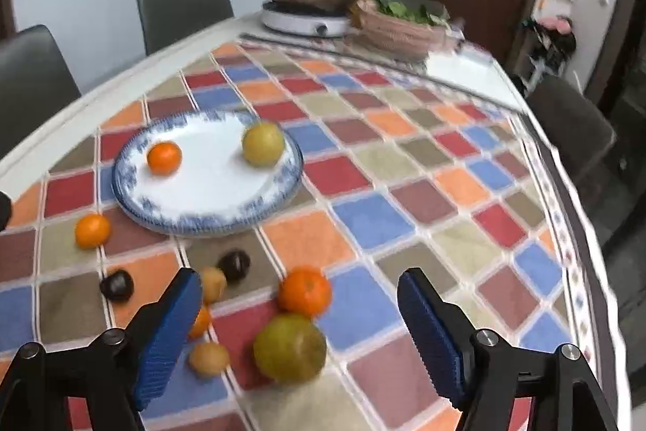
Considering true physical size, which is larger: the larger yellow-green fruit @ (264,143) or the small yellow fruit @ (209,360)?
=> the larger yellow-green fruit
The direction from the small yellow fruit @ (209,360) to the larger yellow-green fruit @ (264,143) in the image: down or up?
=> up
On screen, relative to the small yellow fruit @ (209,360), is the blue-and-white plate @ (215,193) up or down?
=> up
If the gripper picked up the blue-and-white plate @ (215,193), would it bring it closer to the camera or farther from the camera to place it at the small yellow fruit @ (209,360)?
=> closer
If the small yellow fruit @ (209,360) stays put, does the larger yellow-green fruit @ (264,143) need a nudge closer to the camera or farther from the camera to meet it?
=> closer
